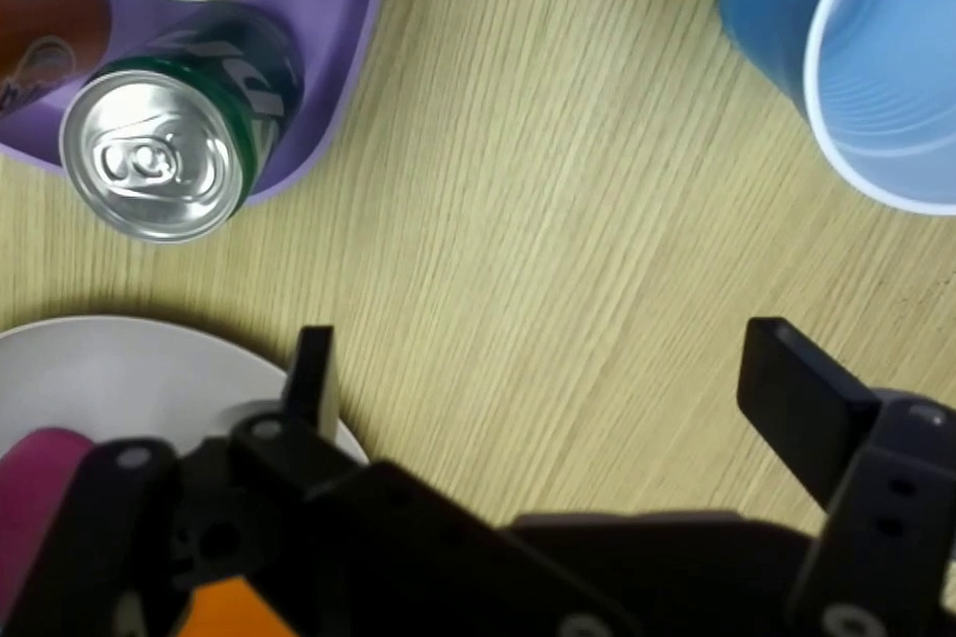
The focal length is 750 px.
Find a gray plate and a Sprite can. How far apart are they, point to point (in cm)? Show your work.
Gray plate: pixel (108, 376), depth ≈ 38.6 cm
Sprite can: pixel (182, 111), depth ≈ 21.3 cm
Gap across the image ≈ 13.3 cm
Depth gap = 38.6 - 21.3 = 17.3 cm
Straight-line distance = sqrt(gap across the image^2 + depth gap^2) = sqrt(13.3^2 + 17.3^2) = 21.8 cm
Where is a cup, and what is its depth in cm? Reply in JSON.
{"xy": [888, 8], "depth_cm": 27.8}
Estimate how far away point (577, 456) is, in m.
0.395
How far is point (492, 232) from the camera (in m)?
0.342
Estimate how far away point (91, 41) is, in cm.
29.0
